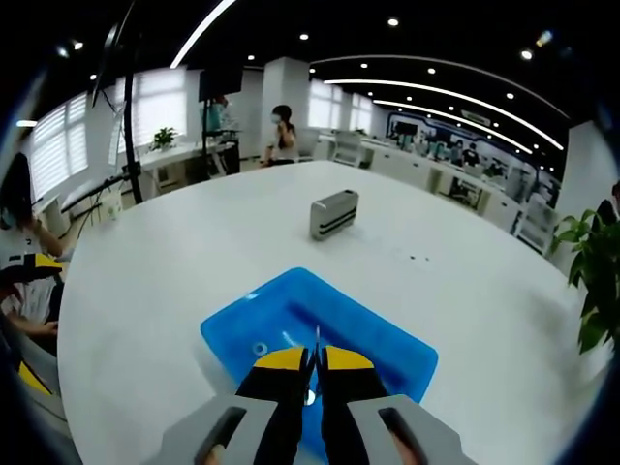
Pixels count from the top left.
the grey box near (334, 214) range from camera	35 cm
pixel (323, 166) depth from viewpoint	90 cm
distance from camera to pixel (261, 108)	405 cm
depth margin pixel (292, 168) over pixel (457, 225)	33 cm
